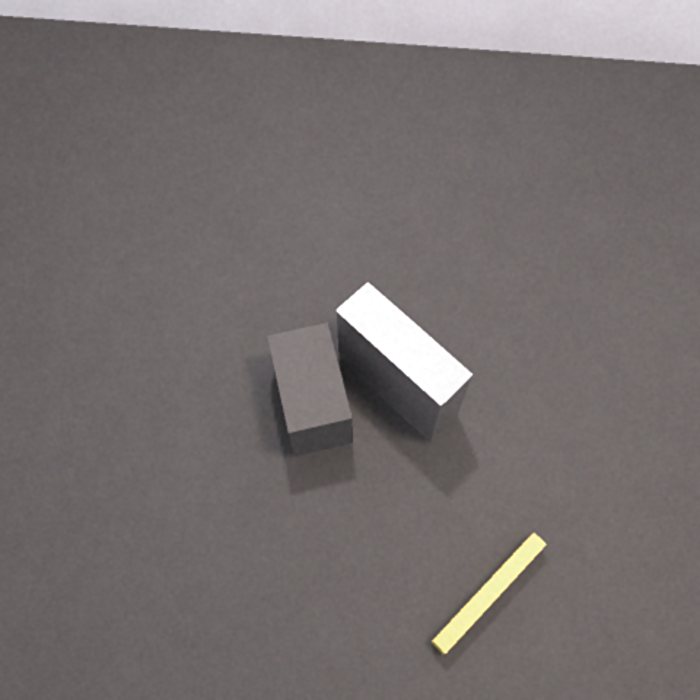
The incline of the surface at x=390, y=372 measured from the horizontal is 90 deg.
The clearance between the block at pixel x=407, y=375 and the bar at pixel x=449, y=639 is 5 inches.
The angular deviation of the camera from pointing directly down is 25 deg.
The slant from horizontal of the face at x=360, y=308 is 0 deg.
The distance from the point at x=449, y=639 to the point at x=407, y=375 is 9 inches.
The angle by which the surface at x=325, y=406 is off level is 0 deg.
